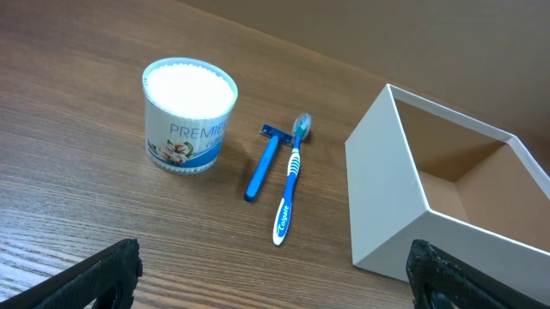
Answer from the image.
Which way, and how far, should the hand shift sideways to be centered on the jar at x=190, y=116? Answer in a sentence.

The off-center distance of the jar at x=190, y=116 from the gripper centerline is 0.068 meters left.

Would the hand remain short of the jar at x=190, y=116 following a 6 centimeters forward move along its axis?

yes

